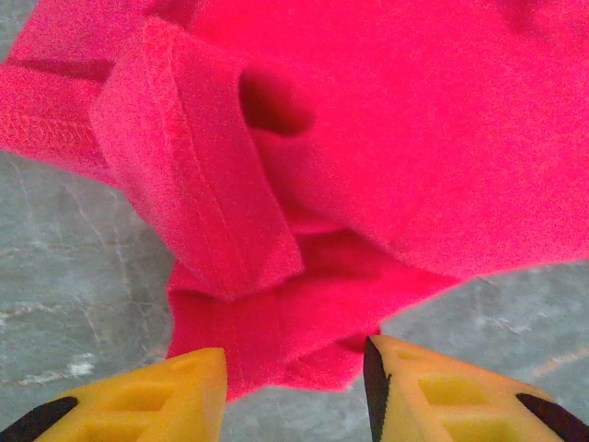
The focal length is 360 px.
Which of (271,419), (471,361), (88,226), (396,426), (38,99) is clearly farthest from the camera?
(471,361)

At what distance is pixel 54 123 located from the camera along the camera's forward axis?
4.22 inches

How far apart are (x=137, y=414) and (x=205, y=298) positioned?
0.223ft

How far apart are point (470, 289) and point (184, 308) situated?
133 millimetres

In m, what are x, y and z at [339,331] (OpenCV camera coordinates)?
(0.018, 0.040, 0.131)

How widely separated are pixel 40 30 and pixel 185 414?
12.3 cm

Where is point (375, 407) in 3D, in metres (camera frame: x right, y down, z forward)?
(0.020, 0.043, 0.083)

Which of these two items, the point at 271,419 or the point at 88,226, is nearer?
the point at 88,226

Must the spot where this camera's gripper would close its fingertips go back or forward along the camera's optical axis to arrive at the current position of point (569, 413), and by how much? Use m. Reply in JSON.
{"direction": "back", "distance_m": 0.036}

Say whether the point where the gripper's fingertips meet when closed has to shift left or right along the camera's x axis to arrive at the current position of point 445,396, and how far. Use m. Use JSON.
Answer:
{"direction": "right", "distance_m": 0.030}

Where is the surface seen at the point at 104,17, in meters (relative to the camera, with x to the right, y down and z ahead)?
(-0.058, -0.064, 0.112)

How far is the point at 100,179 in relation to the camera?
0.121 metres

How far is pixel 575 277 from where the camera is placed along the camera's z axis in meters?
0.190

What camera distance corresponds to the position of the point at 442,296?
6.69 inches

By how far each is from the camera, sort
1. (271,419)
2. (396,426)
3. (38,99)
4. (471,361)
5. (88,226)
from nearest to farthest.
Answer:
(396,426)
(38,99)
(88,226)
(271,419)
(471,361)

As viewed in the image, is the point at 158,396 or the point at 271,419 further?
the point at 271,419

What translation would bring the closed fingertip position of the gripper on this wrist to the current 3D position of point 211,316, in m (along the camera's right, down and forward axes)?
(-0.029, -0.002, 0.032)

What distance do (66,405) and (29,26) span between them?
11.6 centimetres

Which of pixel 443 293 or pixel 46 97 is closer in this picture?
pixel 46 97

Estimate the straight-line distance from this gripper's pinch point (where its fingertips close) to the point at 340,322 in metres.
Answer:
0.042

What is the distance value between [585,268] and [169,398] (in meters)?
0.219

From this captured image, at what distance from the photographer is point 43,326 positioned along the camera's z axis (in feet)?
0.426

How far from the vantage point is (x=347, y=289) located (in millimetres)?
134

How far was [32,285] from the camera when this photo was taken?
0.418ft

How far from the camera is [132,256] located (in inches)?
5.29

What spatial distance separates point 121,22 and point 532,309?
22.1 cm

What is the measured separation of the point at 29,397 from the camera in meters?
0.132
